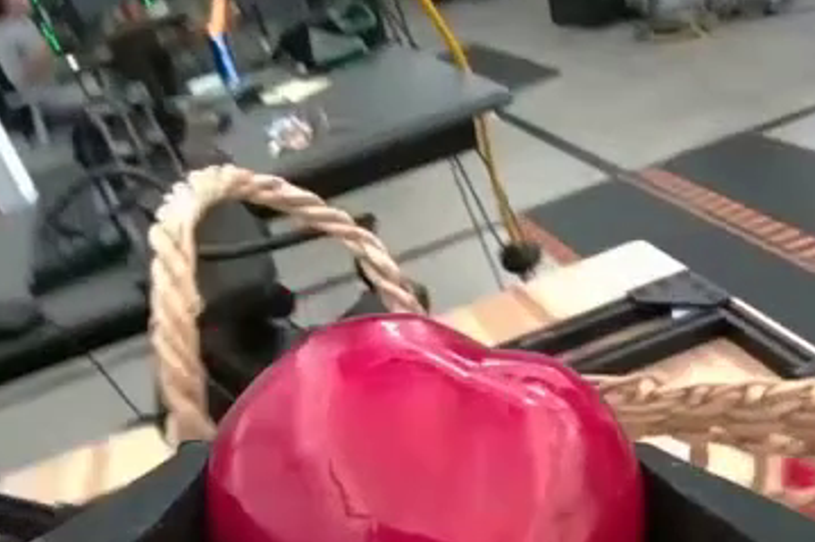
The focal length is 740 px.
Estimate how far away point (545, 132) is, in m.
3.49
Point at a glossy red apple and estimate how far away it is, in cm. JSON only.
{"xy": [425, 520], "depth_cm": 8.1}
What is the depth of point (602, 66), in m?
4.15
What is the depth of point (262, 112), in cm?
101.7
